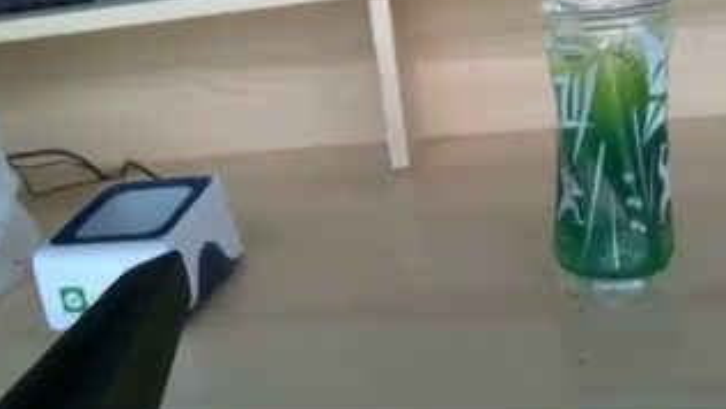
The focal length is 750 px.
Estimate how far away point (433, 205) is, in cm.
62.1
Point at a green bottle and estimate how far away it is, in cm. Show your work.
Position in the image: (609, 109)
Opposite edges: (554, 93), (667, 93)
Size in the image = 667 − 554 = 113 px
True size ≈ 5.8 cm
Distance = focal length × true size / size in the image = 750 × 5.8 / 113 = 38.5 cm
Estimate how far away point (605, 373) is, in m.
0.380
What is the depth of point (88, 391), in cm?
8.9
